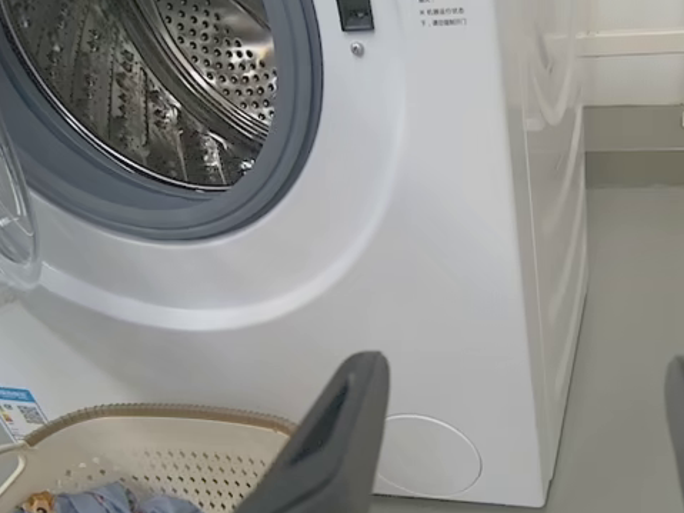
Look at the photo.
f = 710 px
1. Is it the case that pixel (379, 163) lies farther from the camera than pixel (16, 26)?
No.
2. Is it the case that pixel (324, 130) lies farther from the camera than pixel (556, 416)?
No.
3. Is it the case that pixel (353, 109) lies farther from the camera than pixel (683, 129)?
No.
